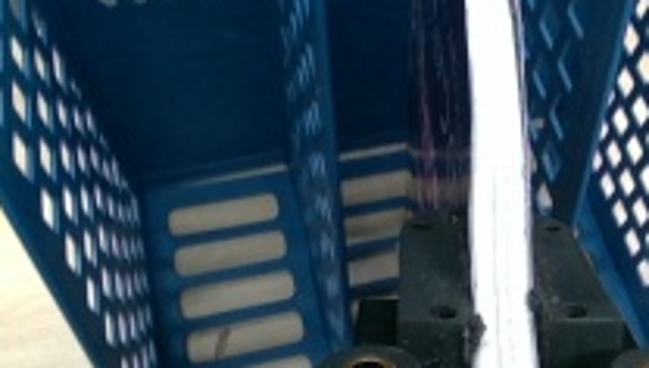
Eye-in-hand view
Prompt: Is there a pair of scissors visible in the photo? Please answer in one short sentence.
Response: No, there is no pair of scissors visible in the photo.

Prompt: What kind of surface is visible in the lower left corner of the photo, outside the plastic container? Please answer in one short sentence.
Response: A plain, pale surface is visible there.

Prompt: Would you say the point at <195, 169> lies more than 0.3 metres from where the camera is? Reply YES or NO.
Response: YES.

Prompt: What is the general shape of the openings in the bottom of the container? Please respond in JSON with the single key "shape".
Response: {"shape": "elongated rectangle with rounded corners"}

